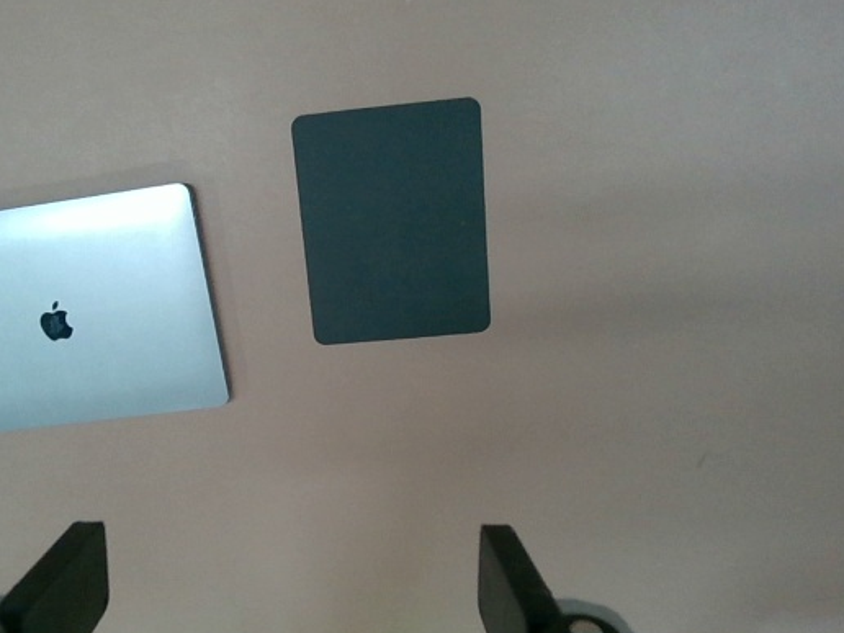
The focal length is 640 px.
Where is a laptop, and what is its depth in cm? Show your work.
Location: (59, 311)
Edge pixels: (35, 206), (69, 423)
Size in pixels = √((69 − 35)² + (423 − 206)²) = 220 px
True size ≈ 21.2 cm
Depth = focal length × true size / size in pixels = 640 × 21.2 / 220 = 61.7 cm
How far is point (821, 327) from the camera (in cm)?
57.6
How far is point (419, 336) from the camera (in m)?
0.595
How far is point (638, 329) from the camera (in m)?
0.585
